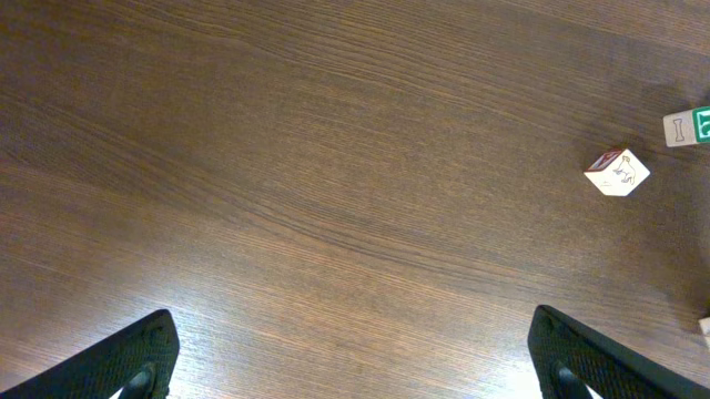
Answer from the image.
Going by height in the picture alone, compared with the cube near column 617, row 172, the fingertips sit lower.
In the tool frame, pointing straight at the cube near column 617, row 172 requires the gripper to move down.
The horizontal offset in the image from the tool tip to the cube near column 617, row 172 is 23.0 cm right.
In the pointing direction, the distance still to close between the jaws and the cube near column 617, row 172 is 22.2 cm.
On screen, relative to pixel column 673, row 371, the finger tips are higher.
